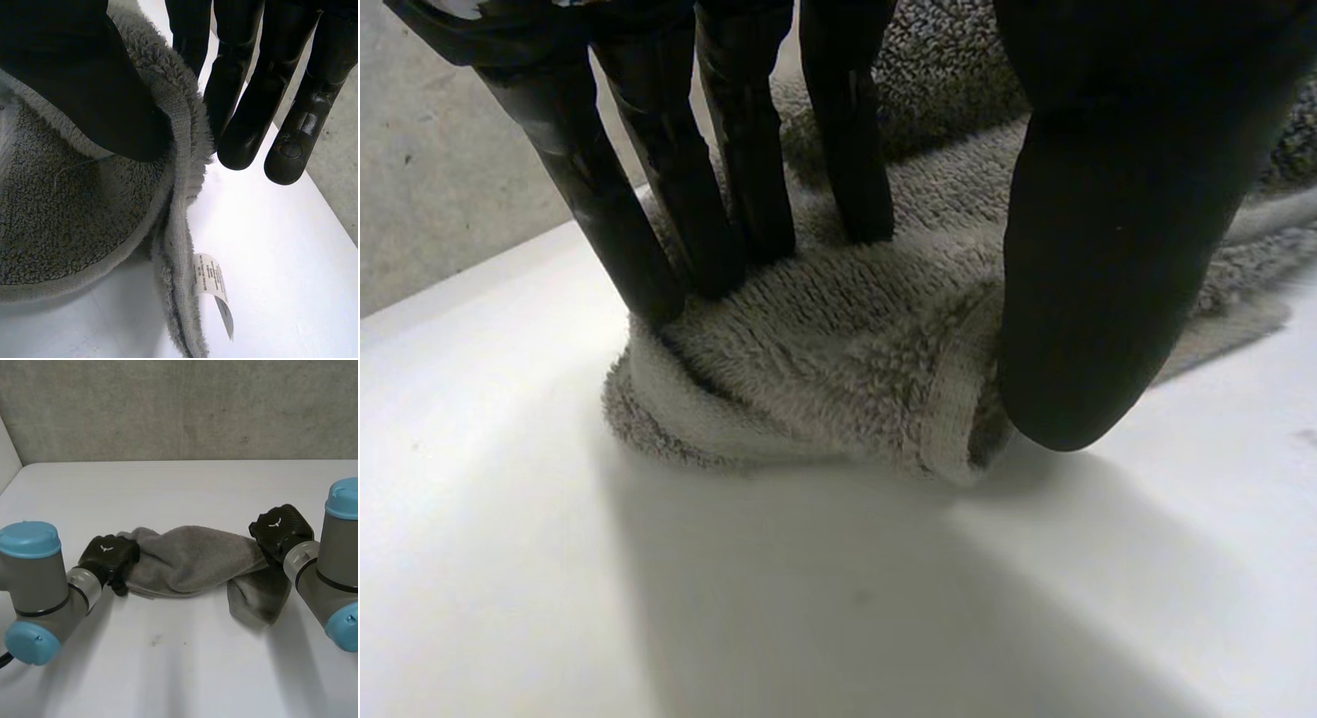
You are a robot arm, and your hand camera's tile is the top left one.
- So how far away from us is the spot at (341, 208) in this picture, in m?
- 0.587 m
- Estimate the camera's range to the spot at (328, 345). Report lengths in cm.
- 32.9 cm
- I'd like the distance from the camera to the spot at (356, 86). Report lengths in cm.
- 52.8 cm
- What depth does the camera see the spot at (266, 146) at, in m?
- 0.519 m
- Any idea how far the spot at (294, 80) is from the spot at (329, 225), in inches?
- 11.7 in
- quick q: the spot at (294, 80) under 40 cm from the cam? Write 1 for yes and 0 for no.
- 0
